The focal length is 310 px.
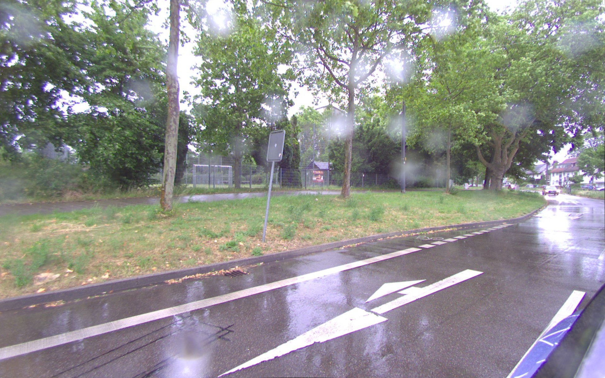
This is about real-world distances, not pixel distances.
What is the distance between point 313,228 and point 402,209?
5.73 metres

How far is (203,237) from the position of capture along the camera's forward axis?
22.2ft

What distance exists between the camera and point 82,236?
6.08 metres

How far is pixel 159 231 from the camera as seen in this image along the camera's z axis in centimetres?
680

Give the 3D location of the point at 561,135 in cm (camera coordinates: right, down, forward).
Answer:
(2706, -496, 3224)

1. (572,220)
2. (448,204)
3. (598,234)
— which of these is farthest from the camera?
(448,204)

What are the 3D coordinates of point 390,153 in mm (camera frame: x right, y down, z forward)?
(8886, -2986, 30167)

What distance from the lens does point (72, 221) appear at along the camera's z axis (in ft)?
23.0

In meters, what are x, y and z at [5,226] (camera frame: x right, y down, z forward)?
(-5.93, 0.79, 6.32)

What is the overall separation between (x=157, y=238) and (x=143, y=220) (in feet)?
4.63

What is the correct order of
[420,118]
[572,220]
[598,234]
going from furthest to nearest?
[420,118]
[572,220]
[598,234]

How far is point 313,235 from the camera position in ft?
26.4

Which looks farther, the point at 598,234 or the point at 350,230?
the point at 598,234

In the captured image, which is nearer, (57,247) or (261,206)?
(57,247)

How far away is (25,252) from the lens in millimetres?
5022

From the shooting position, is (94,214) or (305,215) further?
(305,215)

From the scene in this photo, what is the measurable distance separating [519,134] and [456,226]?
91.5ft

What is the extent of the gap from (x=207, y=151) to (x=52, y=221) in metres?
14.0

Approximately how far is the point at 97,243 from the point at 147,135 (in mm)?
10343

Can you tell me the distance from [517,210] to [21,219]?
19.5 m

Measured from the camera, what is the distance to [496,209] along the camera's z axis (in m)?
15.8

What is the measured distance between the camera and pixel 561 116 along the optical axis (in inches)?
1178

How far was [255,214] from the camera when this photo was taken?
368 inches
